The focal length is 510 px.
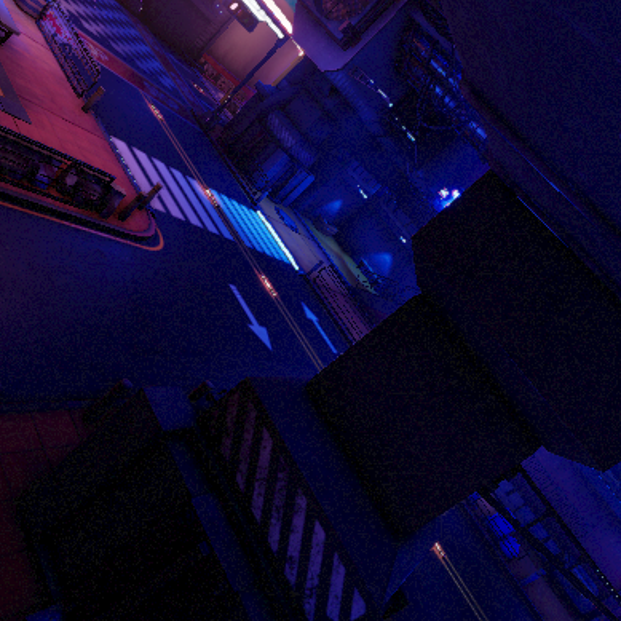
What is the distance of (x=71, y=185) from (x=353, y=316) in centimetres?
1781

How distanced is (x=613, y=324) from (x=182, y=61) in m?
43.7

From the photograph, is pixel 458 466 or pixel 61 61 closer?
pixel 458 466

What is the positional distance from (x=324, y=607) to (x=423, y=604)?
33.2 feet

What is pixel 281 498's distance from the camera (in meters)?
5.97

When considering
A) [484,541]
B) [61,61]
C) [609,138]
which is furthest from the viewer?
[484,541]

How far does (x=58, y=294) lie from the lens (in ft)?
35.7

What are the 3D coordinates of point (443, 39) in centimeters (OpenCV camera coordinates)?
(629, -1285, 2390)

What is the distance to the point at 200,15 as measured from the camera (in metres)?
40.8

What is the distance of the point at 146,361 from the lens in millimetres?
11666

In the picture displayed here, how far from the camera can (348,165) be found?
1340 inches

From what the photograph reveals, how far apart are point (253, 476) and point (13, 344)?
5579mm

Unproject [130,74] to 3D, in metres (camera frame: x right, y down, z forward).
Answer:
(-9.32, -12.26, 26.55)

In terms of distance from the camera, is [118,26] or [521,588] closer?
[521,588]

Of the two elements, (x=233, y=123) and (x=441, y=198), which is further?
(x=441, y=198)

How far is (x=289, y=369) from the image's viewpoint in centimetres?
1743

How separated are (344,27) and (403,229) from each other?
15.8 metres

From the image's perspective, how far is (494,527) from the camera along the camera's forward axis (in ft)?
71.2

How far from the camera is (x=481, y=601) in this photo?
16.9m

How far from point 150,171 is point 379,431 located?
1673cm

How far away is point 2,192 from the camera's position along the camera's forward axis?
450 inches

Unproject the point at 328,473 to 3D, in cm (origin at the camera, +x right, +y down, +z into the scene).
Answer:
(21, 190, 598)

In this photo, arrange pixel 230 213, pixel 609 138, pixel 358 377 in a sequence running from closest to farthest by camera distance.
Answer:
pixel 609 138
pixel 358 377
pixel 230 213
